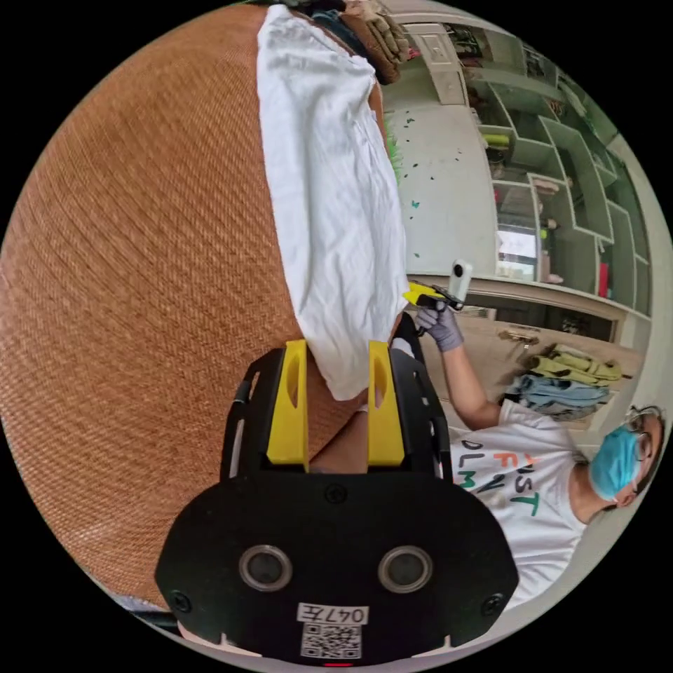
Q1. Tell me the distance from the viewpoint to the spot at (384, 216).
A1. 16.2 inches from the camera.

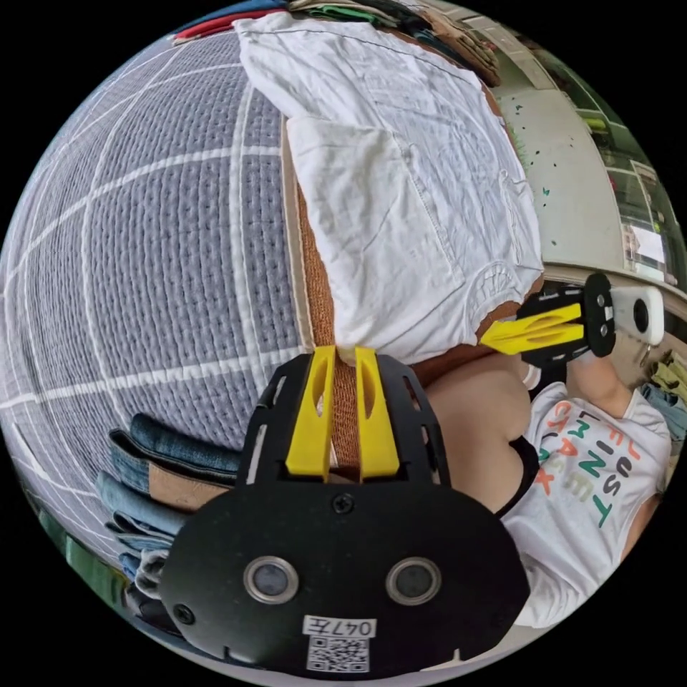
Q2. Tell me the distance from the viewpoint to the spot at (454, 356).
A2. 15.8 inches from the camera.

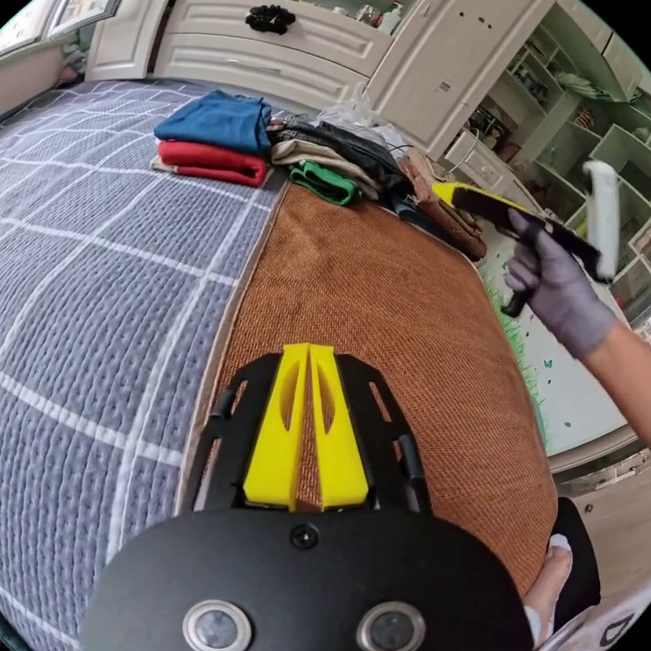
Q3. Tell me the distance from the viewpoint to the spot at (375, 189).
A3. 34.4 inches from the camera.

